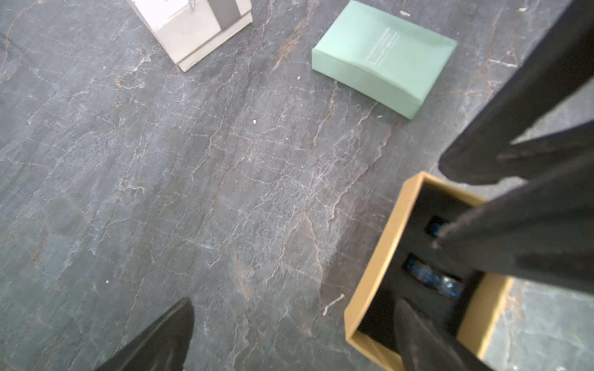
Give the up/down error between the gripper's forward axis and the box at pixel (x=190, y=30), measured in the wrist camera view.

up: 4.5 inches

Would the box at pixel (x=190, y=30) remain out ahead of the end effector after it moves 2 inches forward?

yes

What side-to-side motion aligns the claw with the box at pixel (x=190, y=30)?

left: 3.0 inches

